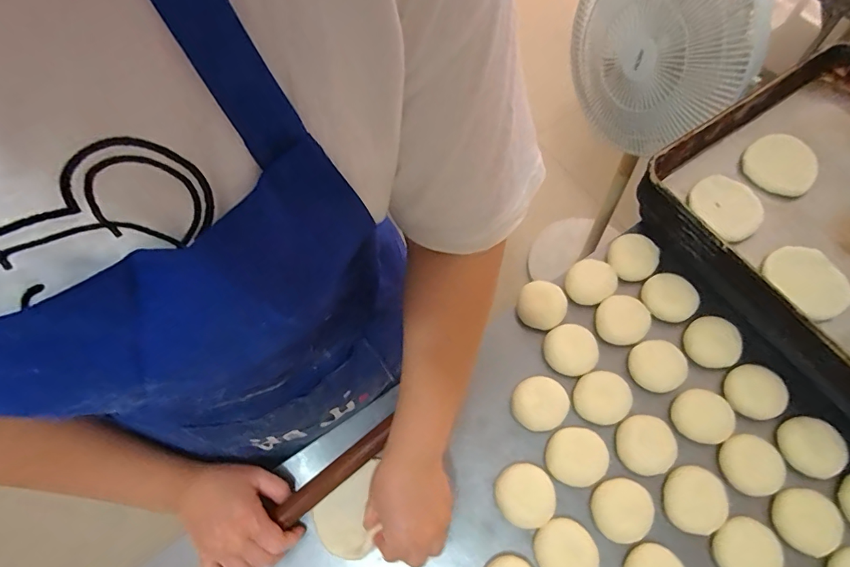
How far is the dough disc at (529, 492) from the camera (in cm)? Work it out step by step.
Edge pixels: (525, 462), (525, 529)
Real size ≈ 7.6 cm
Size in pixels = 529 - 462 = 67 px
Focal length ≈ 440 px
Distance from the camera = focal length · real size / size in pixels = 440 · 7.6 / 67 = 49.9 cm
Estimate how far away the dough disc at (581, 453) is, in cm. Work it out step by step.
Edge pixels: (544, 457), (609, 458)
Real size ≈ 7.6 cm
Size in pixels = √((609 - 544)² + (458 - 457)²) = 65 px
Distance from the camera = focal length · real size / size in pixels = 440 · 7.6 / 65 = 51.4 cm
